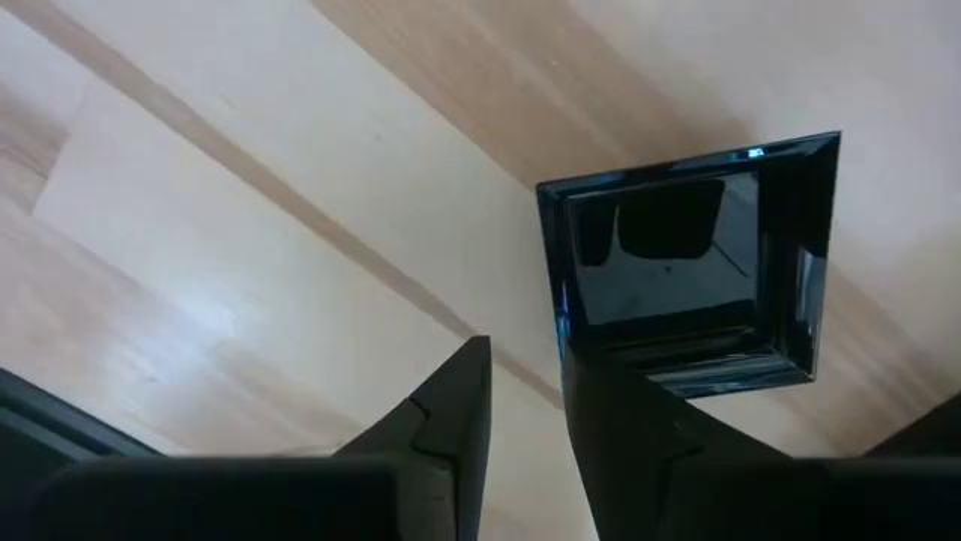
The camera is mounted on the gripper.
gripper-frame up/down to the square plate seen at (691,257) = Up by 0.02 metres.
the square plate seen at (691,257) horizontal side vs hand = Right.
